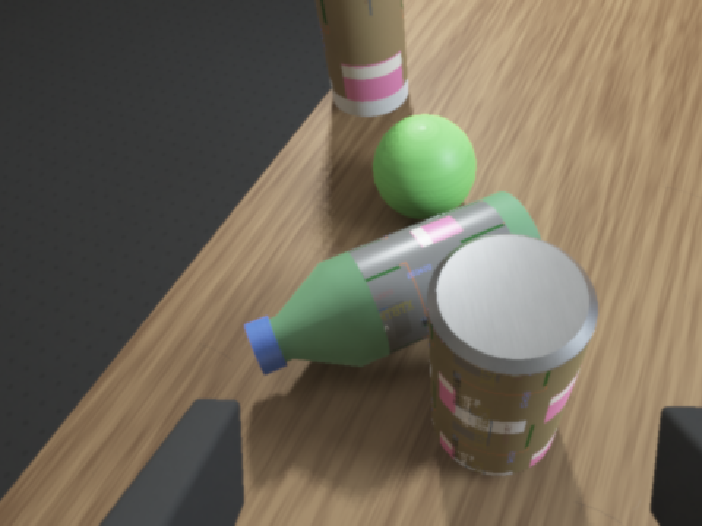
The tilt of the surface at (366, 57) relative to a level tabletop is 90°.
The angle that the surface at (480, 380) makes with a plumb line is 0°.
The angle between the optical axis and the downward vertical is 38°.
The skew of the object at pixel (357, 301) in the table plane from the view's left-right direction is 22°.
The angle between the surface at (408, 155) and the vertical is 55°.
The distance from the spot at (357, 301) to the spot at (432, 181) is 102 millimetres.
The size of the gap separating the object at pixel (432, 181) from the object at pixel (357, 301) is 15 millimetres.
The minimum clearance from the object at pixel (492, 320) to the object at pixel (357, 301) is 15 millimetres.
